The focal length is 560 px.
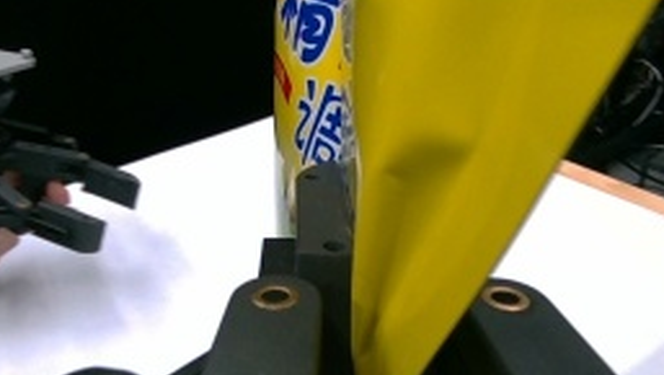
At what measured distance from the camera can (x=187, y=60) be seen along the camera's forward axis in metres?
1.09

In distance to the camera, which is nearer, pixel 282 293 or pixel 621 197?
pixel 282 293

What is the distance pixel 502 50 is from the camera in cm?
4.9

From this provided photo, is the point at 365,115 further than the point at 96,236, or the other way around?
the point at 96,236

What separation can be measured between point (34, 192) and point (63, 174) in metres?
0.02

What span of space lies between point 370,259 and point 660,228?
458mm

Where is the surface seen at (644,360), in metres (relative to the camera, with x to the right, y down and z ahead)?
(0.186, 0.103, 0.340)

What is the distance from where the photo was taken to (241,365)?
6.2 centimetres

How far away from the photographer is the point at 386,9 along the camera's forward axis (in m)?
0.06

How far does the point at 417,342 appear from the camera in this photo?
6.8cm

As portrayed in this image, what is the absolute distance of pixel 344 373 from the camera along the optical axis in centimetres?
8.4

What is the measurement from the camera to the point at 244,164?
58.7 cm

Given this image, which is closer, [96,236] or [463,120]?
[463,120]

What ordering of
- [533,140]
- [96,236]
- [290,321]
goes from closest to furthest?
[533,140]
[290,321]
[96,236]

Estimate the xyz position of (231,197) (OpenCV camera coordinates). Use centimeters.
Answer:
(-9.6, 1.0, 53.0)

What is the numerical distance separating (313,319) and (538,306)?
3.0cm

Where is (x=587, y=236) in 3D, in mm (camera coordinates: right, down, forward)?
(199, 38, 446)

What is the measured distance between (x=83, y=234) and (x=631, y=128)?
6.244ft

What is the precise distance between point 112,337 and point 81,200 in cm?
20.6

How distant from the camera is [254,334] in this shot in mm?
68

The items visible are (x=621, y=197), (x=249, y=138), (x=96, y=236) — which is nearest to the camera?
(x=96, y=236)

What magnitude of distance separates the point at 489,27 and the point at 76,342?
0.40 metres

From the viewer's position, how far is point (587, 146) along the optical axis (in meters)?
1.85
